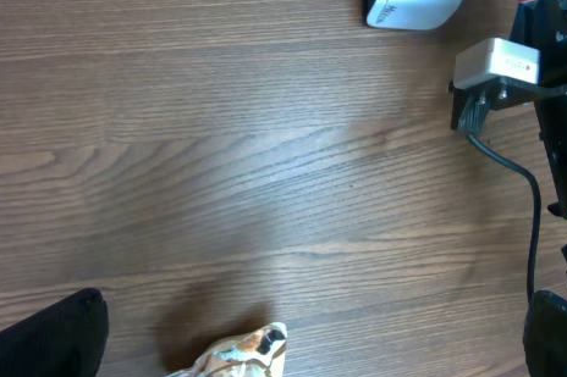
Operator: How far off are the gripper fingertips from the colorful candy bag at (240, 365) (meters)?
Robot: 0.287 m
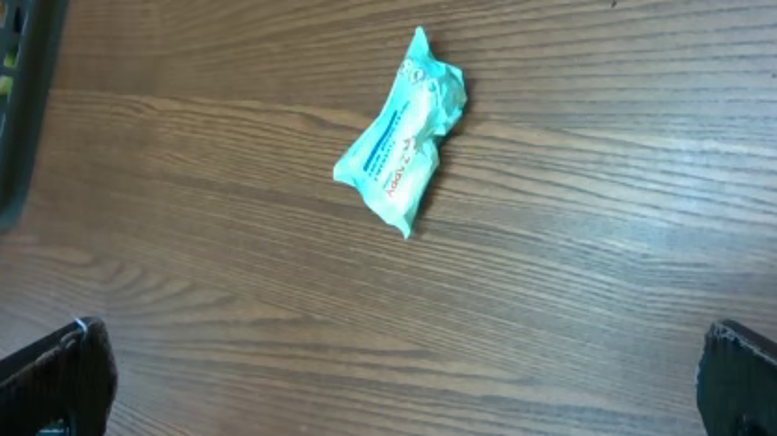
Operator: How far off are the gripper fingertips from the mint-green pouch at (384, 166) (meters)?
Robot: 0.327 m
